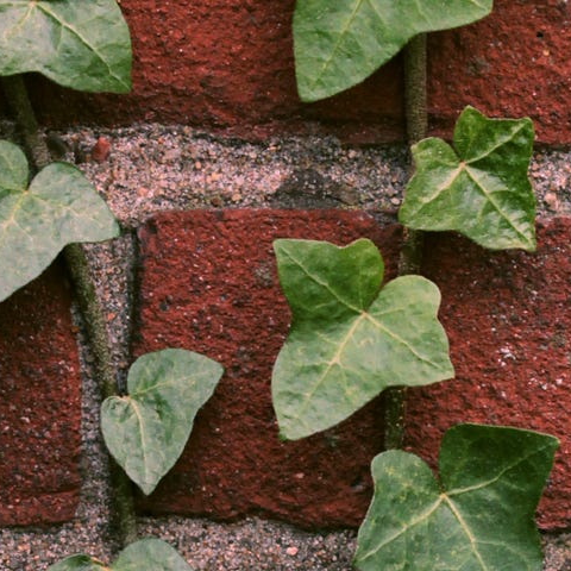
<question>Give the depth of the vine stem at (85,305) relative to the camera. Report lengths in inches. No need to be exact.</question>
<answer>13 in</answer>
